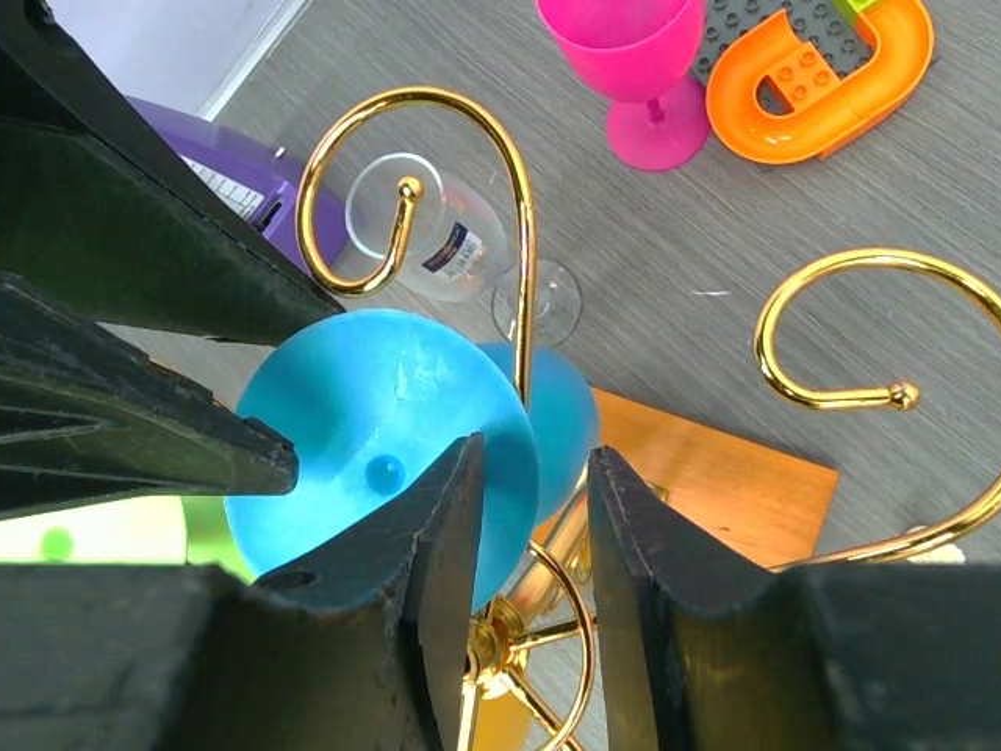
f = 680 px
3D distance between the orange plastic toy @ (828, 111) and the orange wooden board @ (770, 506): 25.2 centimetres.
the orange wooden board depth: 42.2 centimetres.
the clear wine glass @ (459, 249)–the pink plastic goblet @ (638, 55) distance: 13.3 centimetres.
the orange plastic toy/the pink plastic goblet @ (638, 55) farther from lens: The orange plastic toy.
